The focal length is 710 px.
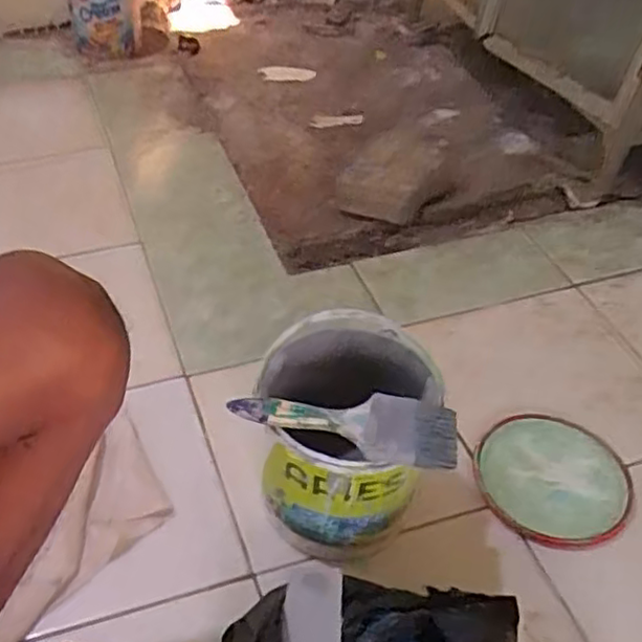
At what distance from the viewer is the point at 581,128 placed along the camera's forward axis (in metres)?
1.451

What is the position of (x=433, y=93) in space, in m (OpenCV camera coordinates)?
(0.248, -0.509, 1.678)

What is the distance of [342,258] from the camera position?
115.6cm

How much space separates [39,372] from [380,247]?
824 mm

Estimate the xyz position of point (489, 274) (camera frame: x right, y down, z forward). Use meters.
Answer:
(0.266, -0.071, 1.169)

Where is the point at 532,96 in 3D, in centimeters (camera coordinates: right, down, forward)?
(40.2, -42.7, 144.6)

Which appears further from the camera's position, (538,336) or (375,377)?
(538,336)

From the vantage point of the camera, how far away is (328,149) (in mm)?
1456

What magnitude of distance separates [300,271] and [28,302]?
2.414 feet

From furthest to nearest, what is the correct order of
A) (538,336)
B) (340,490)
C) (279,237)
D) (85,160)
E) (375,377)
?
(85,160)
(279,237)
(538,336)
(375,377)
(340,490)

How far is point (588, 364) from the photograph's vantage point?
1.019m

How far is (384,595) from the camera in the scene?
653 mm

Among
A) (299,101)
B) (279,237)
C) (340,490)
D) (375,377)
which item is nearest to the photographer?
(340,490)

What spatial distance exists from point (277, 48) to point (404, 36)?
328 millimetres

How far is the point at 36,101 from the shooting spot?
1640mm

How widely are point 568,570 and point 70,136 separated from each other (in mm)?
1303

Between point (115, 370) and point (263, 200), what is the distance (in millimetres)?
918

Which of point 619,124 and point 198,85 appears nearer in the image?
point 619,124

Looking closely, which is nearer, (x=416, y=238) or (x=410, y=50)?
(x=416, y=238)

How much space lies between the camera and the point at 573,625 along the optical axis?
0.734 metres

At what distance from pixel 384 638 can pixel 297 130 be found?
4.034 ft

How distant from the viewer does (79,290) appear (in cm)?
43.6

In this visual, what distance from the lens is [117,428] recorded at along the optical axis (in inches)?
35.93
